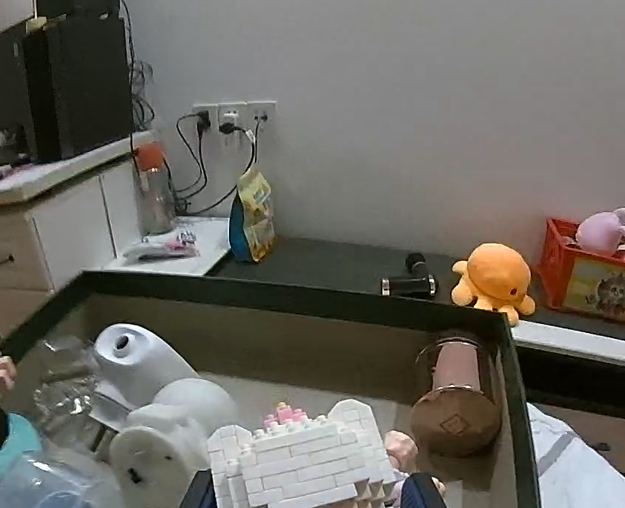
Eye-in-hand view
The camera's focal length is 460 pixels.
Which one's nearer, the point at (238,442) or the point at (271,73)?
The closer one is the point at (238,442).

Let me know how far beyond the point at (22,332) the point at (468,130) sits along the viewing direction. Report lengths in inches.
About 33.4 inches further away.

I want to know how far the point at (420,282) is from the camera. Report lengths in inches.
38.8 inches, roughly.

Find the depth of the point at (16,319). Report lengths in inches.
The point at (16,319) sits about 39.3 inches away.

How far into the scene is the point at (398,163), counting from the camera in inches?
Somewhere near 45.9 inches.

